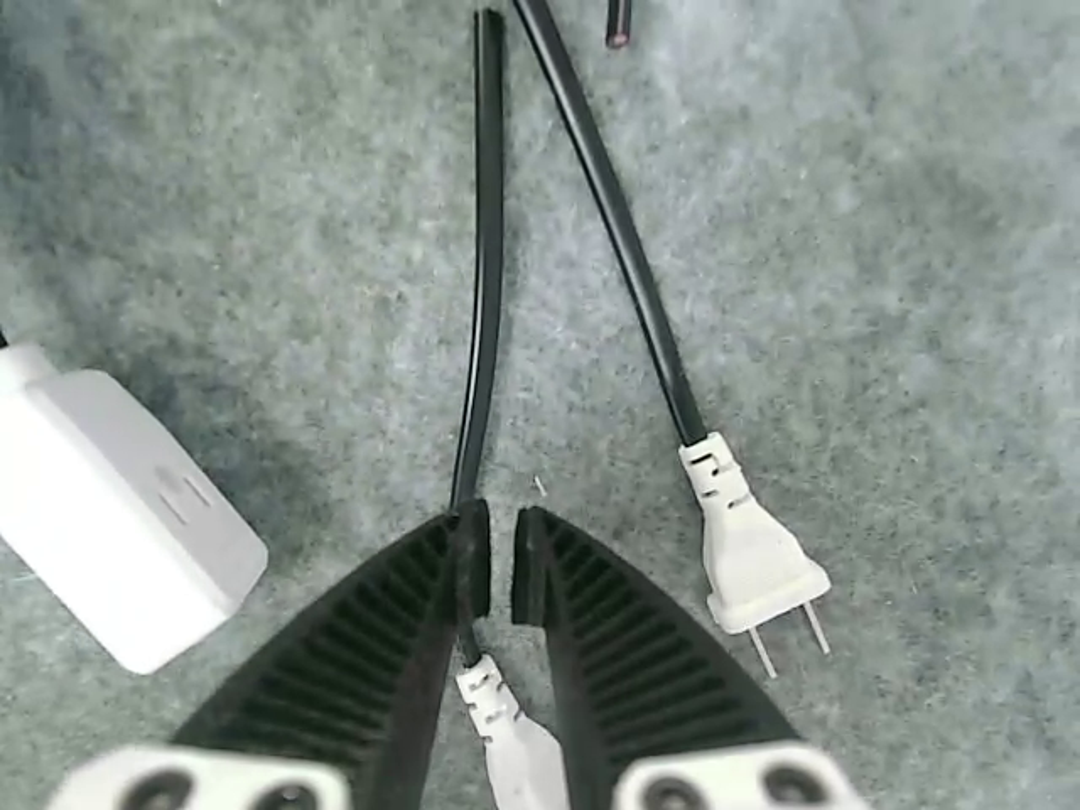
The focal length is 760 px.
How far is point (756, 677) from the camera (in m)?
0.176
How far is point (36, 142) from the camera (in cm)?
14.3
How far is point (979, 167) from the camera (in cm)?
15.9
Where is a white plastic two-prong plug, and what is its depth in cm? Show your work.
Position in the image: (763, 574)
Endpoints: (710, 583), (784, 527)
Apparent size = √((784 - 710)² + (583 - 527)²) = 93 px
Physical size ≈ 1.9 cm
Depth = focal length · physical size / apparent size = 760 · 1.9 / 93 = 15.5 cm
